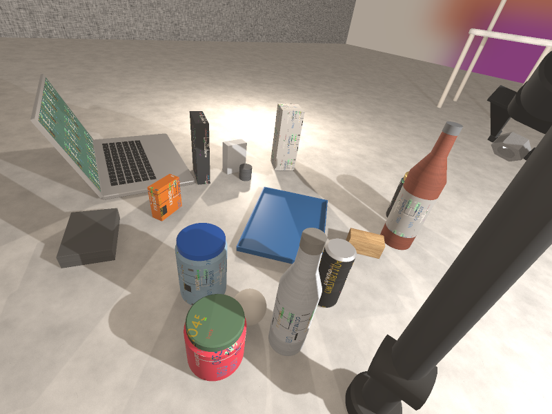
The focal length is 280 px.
Prompt: What distance separates the box seen at (200, 146) from the ball seen at (252, 305)?
[A] 17.9 inches [B] 9.6 inches
Response: A

Prompt: what is distance of the tray seen at (281, 224) to the camera
[A] 27.3 inches [B] 17.1 inches
Response: A

Prompt: Distance of the ball seen at (252, 305) from camera < 7 inches?
[A] Yes [B] No
Response: B

Prompt: Estimate depth: the laptop seen at (108, 156).
[A] 78.0 inches [B] 33.0 inches [C] 21.4 inches [D] 50.7 inches
Response: B

Prompt: I want to know how far the box seen at (200, 146) is from the camera.
[A] 28.7 inches [B] 16.1 inches
Response: A

Prompt: How far does the camera sit from point (482, 216)?
[A] 16.3 inches [B] 33.4 inches [C] 68.7 inches
Response: B

Prompt: What's the distance to point (384, 350) from the camera position?
[A] 74.9 inches [B] 12.5 inches [C] 41.3 inches [D] 22.8 inches
Response: B

Prompt: Could you tell me how far apart the tray seen at (281, 224) and the laptop seen at (108, 156) really are?
[A] 47.2 inches [B] 22.5 inches
Response: B

